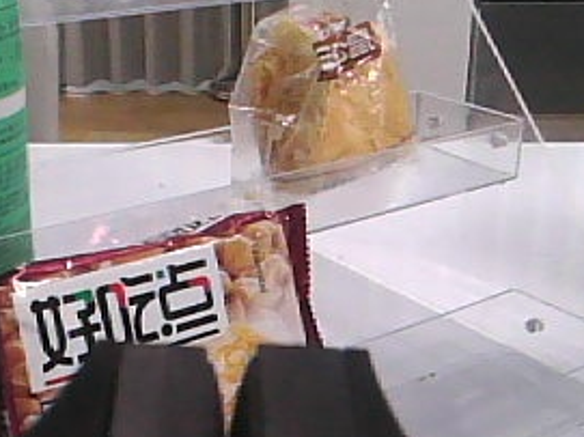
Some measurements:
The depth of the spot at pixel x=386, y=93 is 20.2in.
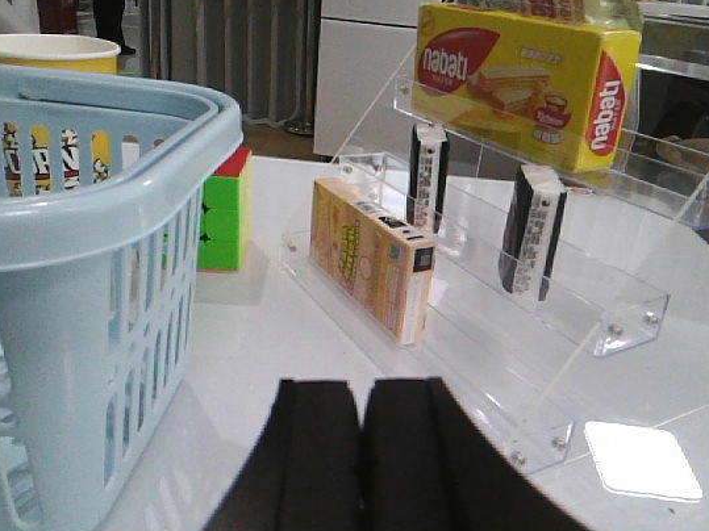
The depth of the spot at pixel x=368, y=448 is 3.8in.
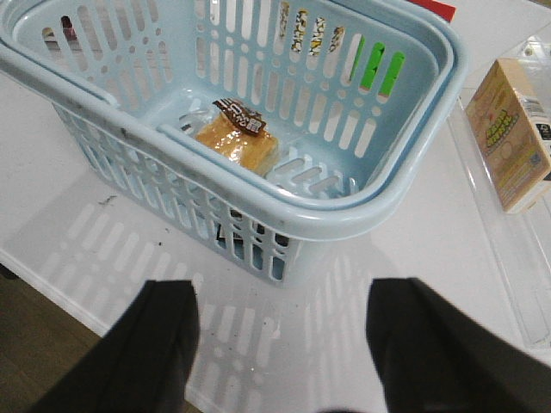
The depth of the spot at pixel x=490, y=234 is 17.7in.
